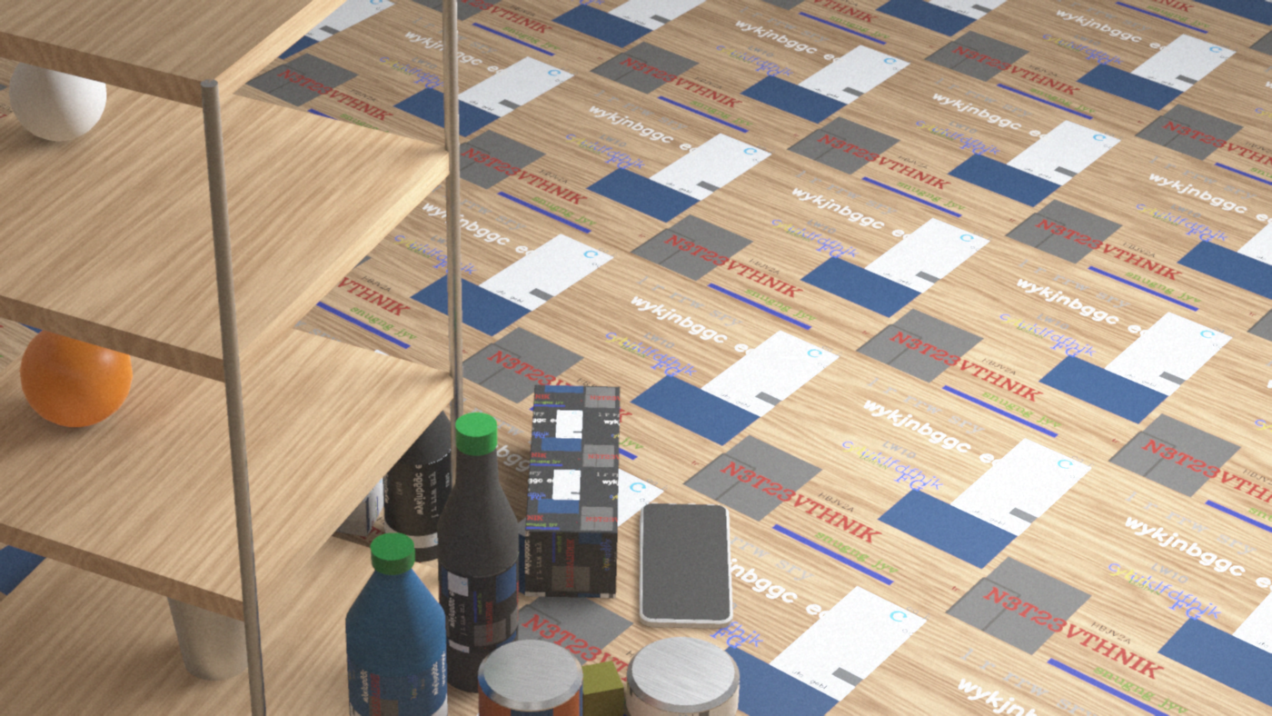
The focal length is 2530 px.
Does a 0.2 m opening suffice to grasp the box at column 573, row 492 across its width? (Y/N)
Y.

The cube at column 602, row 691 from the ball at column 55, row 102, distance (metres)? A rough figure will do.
0.6 m.

